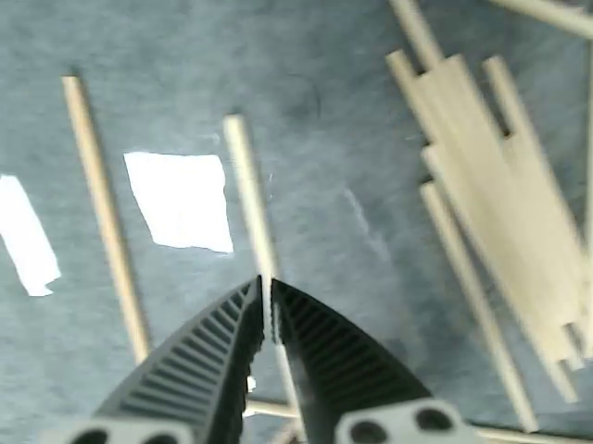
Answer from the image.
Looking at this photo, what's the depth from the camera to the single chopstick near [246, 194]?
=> around 18.1 centimetres
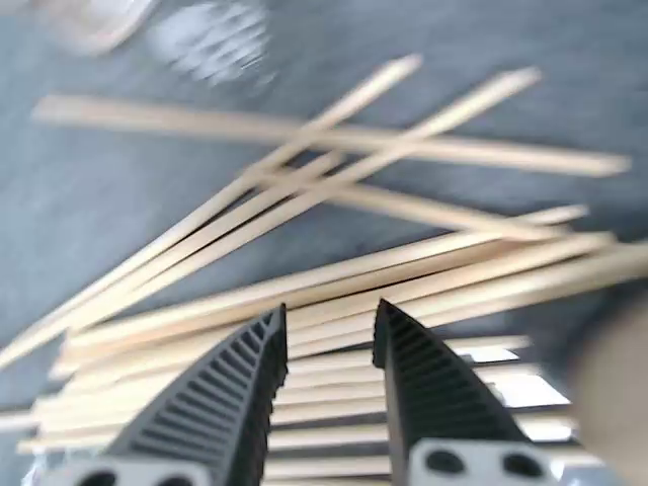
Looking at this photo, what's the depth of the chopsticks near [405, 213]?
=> around 16.1 centimetres
